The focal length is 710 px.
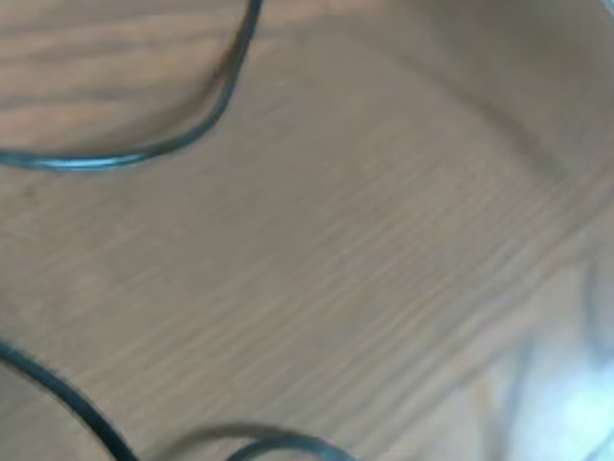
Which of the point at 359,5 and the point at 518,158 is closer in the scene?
the point at 359,5

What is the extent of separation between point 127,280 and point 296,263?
0.251ft

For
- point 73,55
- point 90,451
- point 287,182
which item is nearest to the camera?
point 90,451

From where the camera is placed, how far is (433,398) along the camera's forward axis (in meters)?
0.308

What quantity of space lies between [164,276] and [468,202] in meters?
0.185

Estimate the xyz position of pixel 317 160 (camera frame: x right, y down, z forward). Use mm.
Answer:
(3, -31, 324)

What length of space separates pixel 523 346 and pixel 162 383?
0.639ft

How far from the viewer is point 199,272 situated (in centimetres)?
26.0

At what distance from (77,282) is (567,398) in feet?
0.814

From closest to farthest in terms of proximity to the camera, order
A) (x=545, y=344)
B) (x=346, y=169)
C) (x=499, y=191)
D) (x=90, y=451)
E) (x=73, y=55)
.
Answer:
1. (x=90, y=451)
2. (x=73, y=55)
3. (x=346, y=169)
4. (x=545, y=344)
5. (x=499, y=191)

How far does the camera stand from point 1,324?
0.207 meters

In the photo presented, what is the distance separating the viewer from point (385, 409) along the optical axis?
0.289 m

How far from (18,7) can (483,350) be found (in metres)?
0.248

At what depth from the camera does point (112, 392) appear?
221 mm

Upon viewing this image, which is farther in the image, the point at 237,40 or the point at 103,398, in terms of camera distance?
the point at 237,40

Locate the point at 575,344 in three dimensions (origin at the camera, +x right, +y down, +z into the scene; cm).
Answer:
(13.3, 5.8, 38.4)

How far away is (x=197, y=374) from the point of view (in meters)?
0.242

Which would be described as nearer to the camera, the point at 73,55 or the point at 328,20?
the point at 73,55

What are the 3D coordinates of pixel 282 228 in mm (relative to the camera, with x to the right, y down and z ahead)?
(-11, -1, 295)

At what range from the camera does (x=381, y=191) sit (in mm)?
342

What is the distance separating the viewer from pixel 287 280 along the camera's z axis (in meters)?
0.285

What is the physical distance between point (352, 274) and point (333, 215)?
28 mm

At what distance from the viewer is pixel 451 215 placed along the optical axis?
0.366 meters
